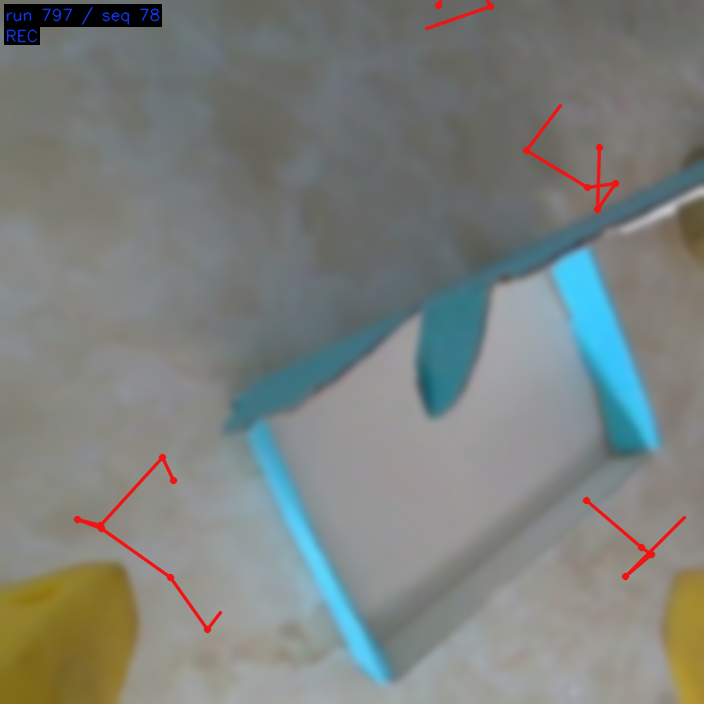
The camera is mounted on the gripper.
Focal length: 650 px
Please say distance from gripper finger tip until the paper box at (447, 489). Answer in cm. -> 23.0 cm.
